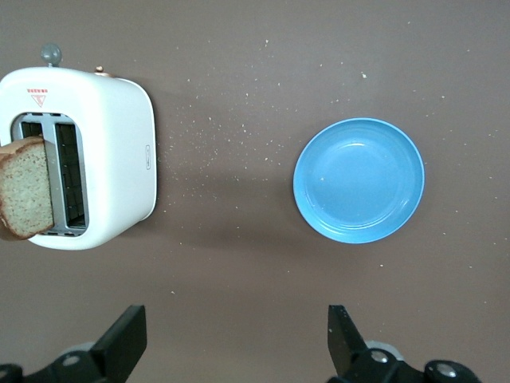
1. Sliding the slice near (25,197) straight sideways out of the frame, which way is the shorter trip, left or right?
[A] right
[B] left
B
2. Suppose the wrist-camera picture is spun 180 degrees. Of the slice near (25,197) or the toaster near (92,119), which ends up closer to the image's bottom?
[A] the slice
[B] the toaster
B
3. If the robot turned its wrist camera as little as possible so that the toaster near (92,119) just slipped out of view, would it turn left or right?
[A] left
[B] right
B
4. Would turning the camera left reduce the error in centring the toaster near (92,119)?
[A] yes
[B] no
A
